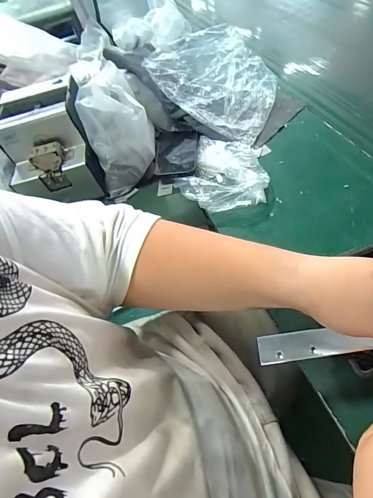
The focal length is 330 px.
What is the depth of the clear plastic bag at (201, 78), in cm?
67.1
